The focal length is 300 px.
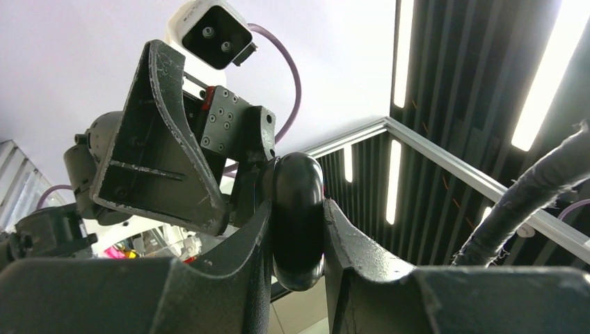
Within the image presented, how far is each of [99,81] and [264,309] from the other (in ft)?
2.228

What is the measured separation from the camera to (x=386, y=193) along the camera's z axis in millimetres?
3605

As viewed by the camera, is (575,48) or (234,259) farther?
(575,48)

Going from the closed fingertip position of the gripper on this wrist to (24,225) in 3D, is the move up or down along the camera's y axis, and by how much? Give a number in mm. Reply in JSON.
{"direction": "down", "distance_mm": 55}

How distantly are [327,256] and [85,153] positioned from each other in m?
0.288

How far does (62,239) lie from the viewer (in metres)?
0.380

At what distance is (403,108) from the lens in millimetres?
2698

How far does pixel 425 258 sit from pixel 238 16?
3719 millimetres

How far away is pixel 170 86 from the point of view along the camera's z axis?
0.174m

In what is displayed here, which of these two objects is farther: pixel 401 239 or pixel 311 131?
pixel 401 239

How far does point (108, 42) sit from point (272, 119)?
1.648 feet

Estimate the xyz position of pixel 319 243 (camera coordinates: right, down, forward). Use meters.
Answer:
(0.008, 0.033, 0.132)

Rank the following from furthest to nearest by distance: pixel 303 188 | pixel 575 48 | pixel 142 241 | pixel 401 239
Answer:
pixel 401 239
pixel 575 48
pixel 142 241
pixel 303 188

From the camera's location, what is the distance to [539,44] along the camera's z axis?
1536mm

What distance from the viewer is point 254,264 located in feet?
0.250

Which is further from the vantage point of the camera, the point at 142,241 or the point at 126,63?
the point at 142,241

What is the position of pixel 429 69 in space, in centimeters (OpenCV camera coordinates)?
(98.1, -74.0, 226.3)

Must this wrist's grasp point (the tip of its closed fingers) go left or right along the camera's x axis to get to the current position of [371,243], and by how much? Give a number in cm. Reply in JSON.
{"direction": "right", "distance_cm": 2.2}

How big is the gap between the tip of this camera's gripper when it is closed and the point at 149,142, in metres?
0.099

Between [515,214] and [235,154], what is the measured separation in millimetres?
199

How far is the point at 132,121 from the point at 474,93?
7.255 ft

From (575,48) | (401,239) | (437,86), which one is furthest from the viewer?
(401,239)

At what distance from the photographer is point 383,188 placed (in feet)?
11.892

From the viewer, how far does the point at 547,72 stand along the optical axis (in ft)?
4.681

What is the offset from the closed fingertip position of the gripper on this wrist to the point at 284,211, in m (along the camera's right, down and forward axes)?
(-0.006, 0.000, -0.019)

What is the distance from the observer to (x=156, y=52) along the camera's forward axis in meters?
0.171

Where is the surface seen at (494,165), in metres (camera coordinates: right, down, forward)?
(1.345, -0.008, 2.064)
